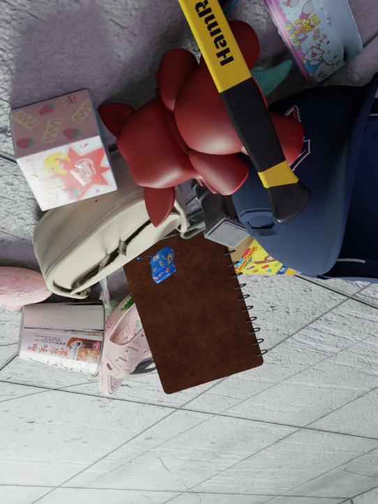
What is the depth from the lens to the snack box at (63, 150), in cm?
72.6
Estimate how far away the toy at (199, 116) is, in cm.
68.0
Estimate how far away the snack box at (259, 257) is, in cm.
101.2
